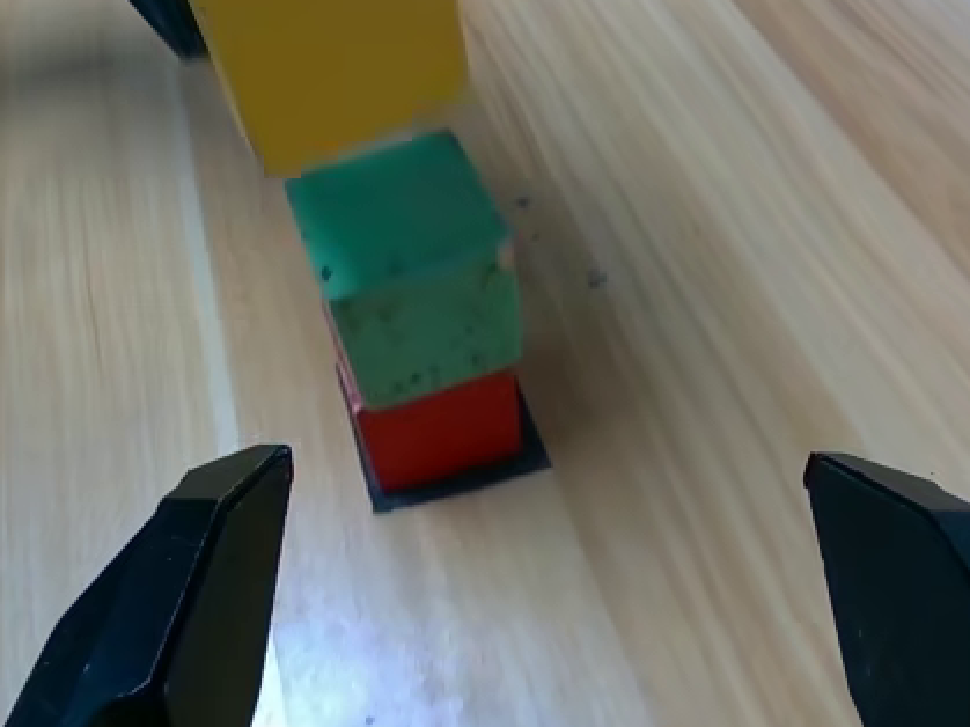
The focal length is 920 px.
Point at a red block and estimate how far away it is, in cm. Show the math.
Pixel: (464, 427)
Endpoints: (356, 429), (517, 397)
Size in pixels = sqrt((517 - 356)^2 + (429 - 397)^2) = 164 px
Real size ≈ 4.1 cm
Distance = focal length * real size / size in pixels = 920 * 4.1 / 164 = 23.0 cm
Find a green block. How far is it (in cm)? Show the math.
Pixel: (406, 235)
Endpoints: (326, 298), (509, 235)
Size in pixels = sqrt((509 - 326)^2 + (298 - 235)^2) = 194 px
Real size ≈ 4.0 cm
Distance = focal length * real size / size in pixels = 920 * 4.0 / 194 = 19.0 cm
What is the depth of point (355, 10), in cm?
13.7
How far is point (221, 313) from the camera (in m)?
0.289
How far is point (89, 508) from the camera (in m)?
0.250
